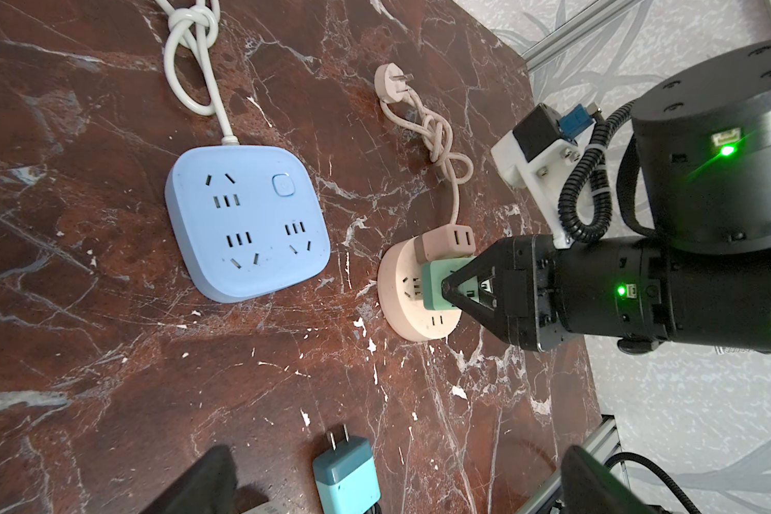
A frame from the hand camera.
Query: left or right for the green plug located at (432,283)
Result: For alignment with the green plug located at (432,283), the direction of travel is right.
Query: Along the gripper's forward direction, how far do the fingertips have left to the green plug located at (432,283)?
Result: Looking down the gripper's axis, the fingertips are behind the green plug located at (432,283) by 20.9 cm.
